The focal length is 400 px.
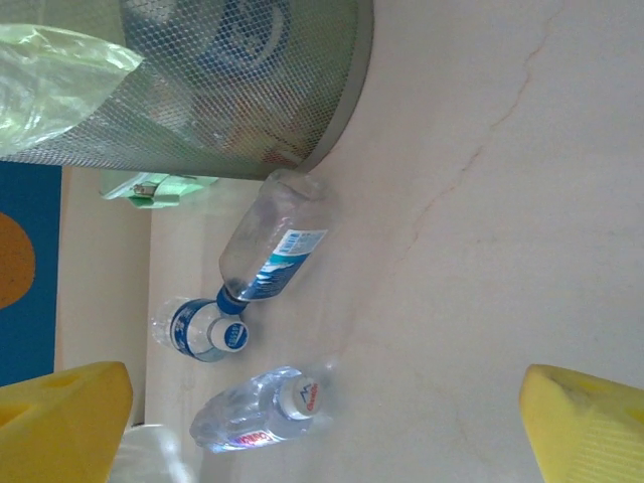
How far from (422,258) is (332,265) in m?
0.087

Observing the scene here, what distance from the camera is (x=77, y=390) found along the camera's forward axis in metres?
0.076

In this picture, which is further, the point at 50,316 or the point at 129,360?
the point at 129,360

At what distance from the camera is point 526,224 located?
0.679 ft

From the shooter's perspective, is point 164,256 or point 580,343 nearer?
point 580,343

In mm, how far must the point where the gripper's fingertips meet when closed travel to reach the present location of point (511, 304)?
155

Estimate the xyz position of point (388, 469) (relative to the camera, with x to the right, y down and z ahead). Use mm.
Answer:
(47, 157, 270)

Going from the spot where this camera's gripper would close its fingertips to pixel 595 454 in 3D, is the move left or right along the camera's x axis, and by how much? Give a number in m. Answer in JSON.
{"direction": "right", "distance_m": 0.048}

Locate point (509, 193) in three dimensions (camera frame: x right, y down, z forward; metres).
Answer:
(0.103, -0.026, 0.215)

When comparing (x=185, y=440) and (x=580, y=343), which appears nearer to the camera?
(x=580, y=343)

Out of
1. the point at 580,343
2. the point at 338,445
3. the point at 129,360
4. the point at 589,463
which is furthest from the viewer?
the point at 129,360

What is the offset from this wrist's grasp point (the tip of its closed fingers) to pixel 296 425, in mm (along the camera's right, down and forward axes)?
(-19, 104, 200)

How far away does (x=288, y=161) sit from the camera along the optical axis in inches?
12.75

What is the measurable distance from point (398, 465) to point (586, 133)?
228 millimetres

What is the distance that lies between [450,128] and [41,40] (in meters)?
0.215

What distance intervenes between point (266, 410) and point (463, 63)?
0.904ft

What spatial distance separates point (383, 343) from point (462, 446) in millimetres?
78

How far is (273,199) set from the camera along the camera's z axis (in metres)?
0.298

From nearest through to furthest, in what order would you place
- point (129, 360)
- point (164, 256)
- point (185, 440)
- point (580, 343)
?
1. point (580, 343)
2. point (185, 440)
3. point (164, 256)
4. point (129, 360)

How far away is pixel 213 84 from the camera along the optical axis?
0.787 feet

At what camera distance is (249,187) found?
16.91 inches

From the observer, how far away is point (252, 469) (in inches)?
15.87

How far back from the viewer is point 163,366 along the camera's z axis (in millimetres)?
612

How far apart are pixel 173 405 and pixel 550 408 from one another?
59.5cm

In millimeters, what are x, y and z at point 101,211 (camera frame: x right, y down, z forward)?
(-378, -51, 678)

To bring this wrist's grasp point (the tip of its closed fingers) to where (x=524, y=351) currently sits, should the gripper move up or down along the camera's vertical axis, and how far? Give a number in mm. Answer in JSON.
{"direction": "down", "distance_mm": 24}

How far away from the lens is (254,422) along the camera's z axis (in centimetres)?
30.3
